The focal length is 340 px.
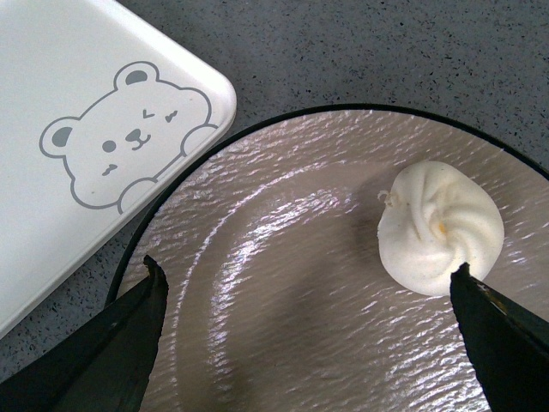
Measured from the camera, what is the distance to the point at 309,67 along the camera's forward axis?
0.25 metres

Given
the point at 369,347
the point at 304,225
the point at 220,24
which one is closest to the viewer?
the point at 369,347

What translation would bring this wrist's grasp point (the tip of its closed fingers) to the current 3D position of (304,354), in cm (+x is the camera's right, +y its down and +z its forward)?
(0.5, 4.4, 5.2)

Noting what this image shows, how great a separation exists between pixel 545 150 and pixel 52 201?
319 millimetres

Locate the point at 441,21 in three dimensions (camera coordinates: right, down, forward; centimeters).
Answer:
(12.9, -14.6, 26.1)

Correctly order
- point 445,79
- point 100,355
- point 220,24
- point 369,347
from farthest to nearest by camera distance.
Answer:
point 220,24 → point 445,79 → point 369,347 → point 100,355

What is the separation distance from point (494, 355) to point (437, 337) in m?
0.07

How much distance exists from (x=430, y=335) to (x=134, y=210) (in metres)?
0.17

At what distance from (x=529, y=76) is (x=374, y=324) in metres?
0.21

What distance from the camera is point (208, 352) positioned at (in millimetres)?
153

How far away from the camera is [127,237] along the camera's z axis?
0.21m

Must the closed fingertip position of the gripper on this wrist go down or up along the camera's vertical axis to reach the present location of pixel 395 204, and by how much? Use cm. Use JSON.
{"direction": "up", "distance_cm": 2.4}

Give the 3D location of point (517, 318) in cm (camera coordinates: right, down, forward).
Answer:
(5.5, 2.4, 7.7)

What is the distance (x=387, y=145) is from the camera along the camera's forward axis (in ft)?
0.56

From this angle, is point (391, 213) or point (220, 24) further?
point (220, 24)

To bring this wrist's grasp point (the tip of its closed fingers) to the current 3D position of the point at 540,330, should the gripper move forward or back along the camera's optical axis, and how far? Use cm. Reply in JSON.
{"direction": "back", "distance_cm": 2.8}

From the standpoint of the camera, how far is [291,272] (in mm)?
168

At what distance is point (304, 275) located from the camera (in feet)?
0.55

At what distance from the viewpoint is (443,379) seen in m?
0.14

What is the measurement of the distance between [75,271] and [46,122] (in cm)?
12.5

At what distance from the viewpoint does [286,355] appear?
15.5 centimetres

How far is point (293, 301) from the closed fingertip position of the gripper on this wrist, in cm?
6.5

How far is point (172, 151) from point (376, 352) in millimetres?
172

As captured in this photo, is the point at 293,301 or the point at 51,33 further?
the point at 51,33

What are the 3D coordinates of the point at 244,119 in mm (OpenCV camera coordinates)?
(-21, -63, 238)

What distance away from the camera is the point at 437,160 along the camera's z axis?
16.7cm
